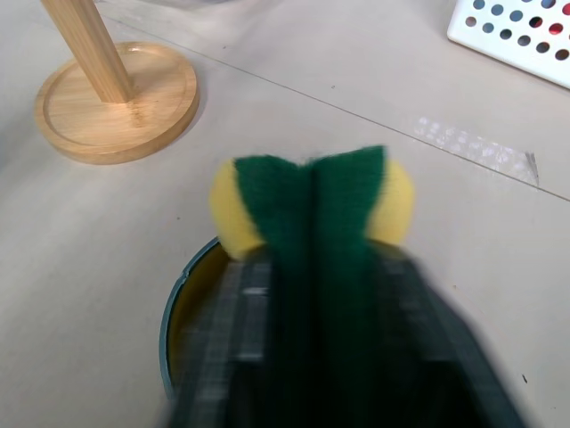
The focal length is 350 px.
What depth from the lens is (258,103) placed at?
0.277 m

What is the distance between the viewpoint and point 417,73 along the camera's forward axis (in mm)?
294

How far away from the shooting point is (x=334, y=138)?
261 mm

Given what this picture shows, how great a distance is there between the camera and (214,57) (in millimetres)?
305

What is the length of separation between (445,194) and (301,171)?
0.178 meters

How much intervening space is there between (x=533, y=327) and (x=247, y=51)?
0.291 meters

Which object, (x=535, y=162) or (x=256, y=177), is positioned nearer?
(x=256, y=177)

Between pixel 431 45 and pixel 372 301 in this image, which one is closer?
pixel 372 301

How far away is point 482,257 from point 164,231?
0.649 feet

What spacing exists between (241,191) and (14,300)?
0.190m

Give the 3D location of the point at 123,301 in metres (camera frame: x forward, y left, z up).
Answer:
(0.201, 0.090, -0.051)

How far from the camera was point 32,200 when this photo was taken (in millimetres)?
236

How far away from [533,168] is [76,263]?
12.37 inches

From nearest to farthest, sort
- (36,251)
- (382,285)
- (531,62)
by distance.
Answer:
(382,285), (36,251), (531,62)

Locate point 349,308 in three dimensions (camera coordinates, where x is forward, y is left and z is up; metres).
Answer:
(0.078, -0.015, -0.021)

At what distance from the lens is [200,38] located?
31.8 centimetres

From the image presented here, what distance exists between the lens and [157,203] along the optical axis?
23.4cm

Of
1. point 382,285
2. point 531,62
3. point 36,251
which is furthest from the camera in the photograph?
point 531,62

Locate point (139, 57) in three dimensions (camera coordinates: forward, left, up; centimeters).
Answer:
(28.5, 11.5, 12.8)

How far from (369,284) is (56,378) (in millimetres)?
186

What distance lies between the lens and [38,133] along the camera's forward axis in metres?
0.267

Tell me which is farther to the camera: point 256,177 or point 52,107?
point 52,107

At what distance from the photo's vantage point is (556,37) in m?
0.268
